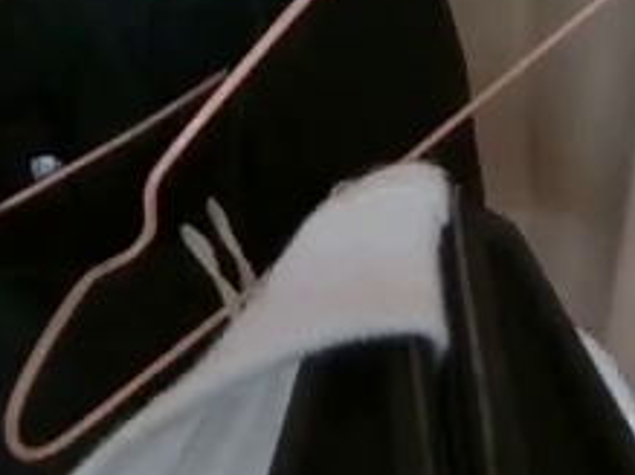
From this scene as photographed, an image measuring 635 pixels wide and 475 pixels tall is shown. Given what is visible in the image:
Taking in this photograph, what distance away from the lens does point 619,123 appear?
75.1 centimetres

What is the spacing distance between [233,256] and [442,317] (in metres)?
0.458

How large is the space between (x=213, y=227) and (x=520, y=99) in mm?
349

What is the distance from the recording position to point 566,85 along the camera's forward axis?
0.745 meters

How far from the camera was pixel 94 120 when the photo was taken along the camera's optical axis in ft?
1.645

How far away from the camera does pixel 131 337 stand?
21.72 inches

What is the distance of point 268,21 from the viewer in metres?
0.495

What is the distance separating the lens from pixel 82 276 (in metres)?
0.506

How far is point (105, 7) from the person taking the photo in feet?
1.553

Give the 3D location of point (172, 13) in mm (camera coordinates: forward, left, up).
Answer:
(487, 73, 114)

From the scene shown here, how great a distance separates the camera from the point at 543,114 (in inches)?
30.81

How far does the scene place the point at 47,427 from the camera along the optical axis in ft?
1.805

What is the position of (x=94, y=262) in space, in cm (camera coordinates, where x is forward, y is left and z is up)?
(52.0, 12.1, -1.3)

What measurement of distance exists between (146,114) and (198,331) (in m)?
0.130

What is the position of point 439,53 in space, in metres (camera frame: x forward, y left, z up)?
(0.576, -0.074, 0.112)

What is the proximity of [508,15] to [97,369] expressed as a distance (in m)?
0.391
